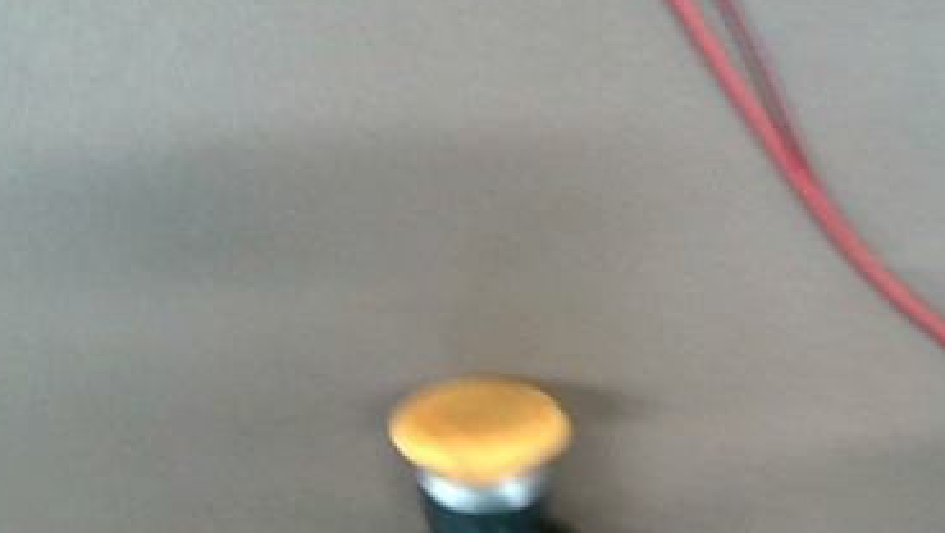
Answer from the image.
how wide is the yellow button at pixel [480, 431], more than 2 cm? Answer: yes
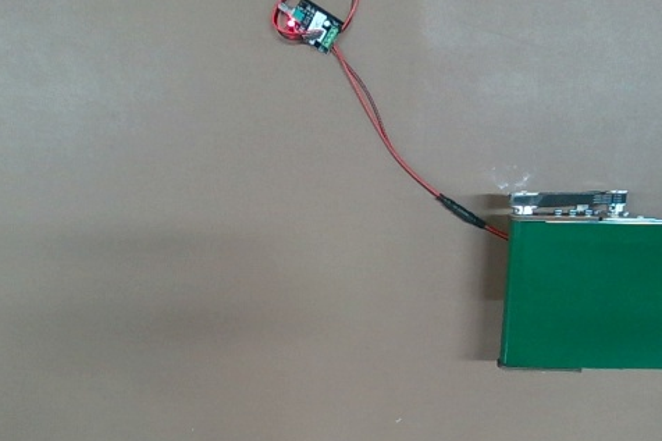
how wide is the small circuit board at pixel [320, 27], more than 9.5 cm? Answer: no
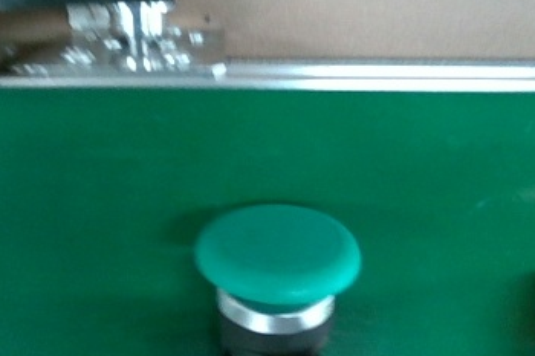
how wide is the green button, more than 8 cm? Answer: no
